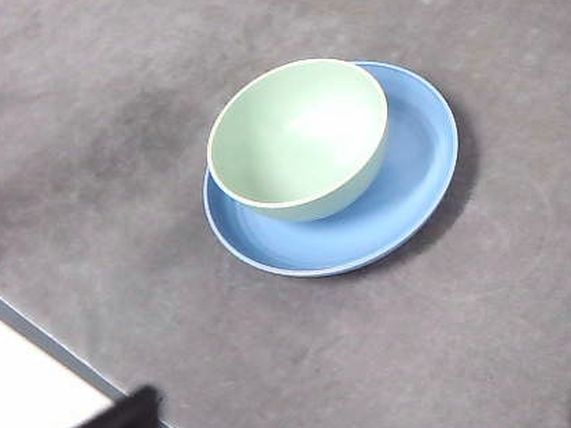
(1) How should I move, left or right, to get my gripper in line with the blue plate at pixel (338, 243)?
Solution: Left
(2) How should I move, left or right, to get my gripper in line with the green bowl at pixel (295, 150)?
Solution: Left
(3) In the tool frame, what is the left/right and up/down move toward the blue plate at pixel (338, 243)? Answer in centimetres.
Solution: Left: 2 centimetres, down: 8 centimetres
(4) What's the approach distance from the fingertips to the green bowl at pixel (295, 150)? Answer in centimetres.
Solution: 38 centimetres
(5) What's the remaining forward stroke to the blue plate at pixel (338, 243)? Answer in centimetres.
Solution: 31 centimetres
